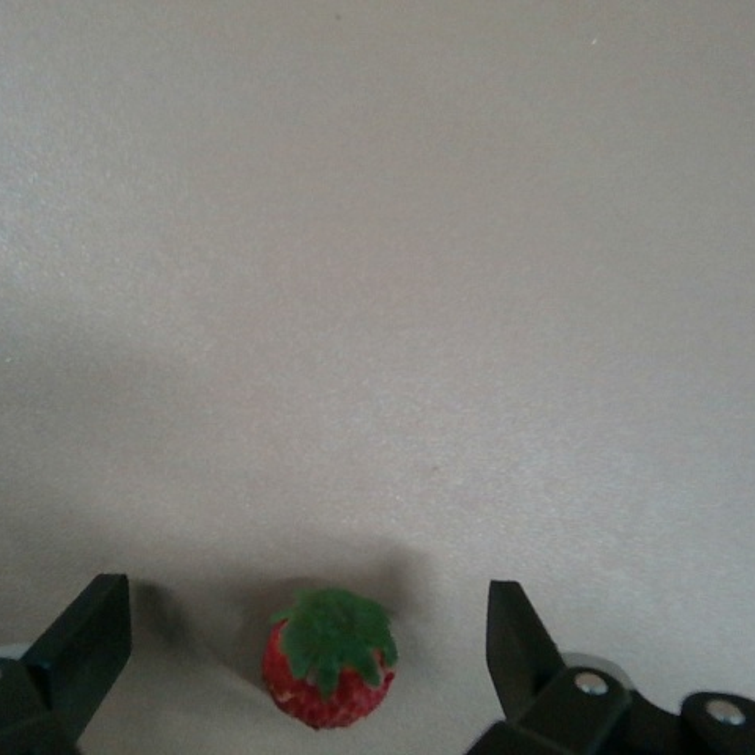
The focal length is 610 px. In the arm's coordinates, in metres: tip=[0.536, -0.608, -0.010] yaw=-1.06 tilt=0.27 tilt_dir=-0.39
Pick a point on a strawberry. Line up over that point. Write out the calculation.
Strawberry: at (331, 656)
Where the gripper would land: (309, 614)
Offset right in the image ≈ 0.000 m
Offset up in the image ≈ 0.000 m
Image right, in the arm's axes = (cos(yaw), sin(yaw)) = (cos(-1.06), sin(-1.06)) = (0.489, -0.872)
Image up, in the arm's axes = (-sin(yaw), cos(yaw)) = (0.872, 0.489)
Move = offset right * image right + offset up * image up = 0.000 * (0.489, -0.872) + 0.000 * (0.872, 0.489) = (0.000, 0.000) m
New position = tip + move = (0.536, -0.608) + (0.000, 0.000) = (0.536, -0.608) m
Distance to move = sqrt(0.000^2 + 0.000^2) = 0.000 m
Lined up before the move (within 0.02 m)? 0.000 < 0.02, so yes
